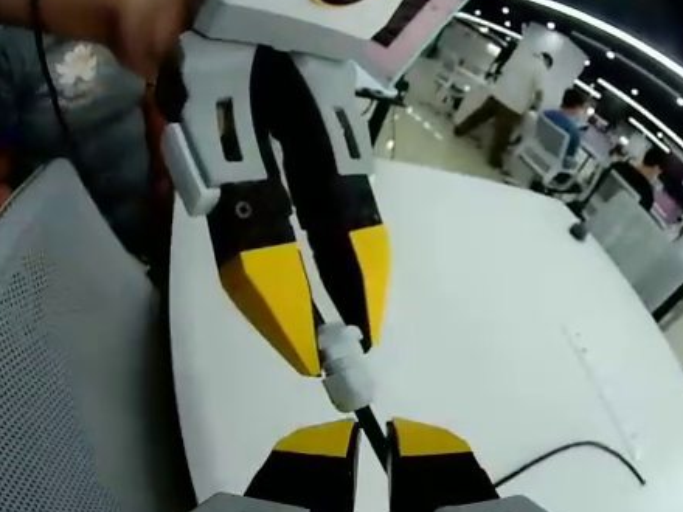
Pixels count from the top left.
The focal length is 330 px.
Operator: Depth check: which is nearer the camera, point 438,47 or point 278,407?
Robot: point 278,407
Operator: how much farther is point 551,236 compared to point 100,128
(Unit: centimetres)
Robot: 28
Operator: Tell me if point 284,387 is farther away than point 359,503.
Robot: Yes
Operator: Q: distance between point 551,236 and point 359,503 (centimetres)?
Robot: 80
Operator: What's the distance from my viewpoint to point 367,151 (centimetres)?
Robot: 14
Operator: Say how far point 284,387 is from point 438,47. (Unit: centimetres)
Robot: 592
